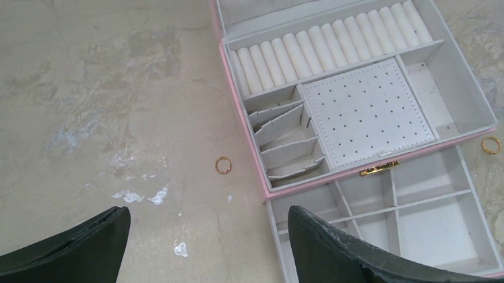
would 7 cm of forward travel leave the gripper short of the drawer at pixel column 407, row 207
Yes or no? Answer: Yes.
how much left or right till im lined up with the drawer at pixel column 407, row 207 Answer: Right 22.0 cm.
